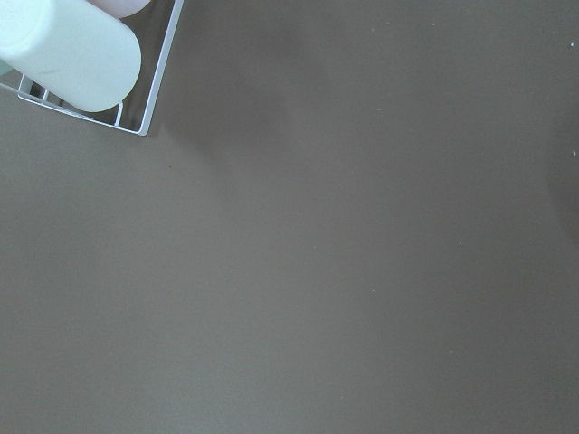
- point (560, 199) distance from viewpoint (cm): 37.9
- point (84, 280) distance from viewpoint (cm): 42.0
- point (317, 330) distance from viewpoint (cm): 40.1
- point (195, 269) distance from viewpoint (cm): 41.0
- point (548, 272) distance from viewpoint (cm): 38.1
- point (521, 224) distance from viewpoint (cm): 38.2
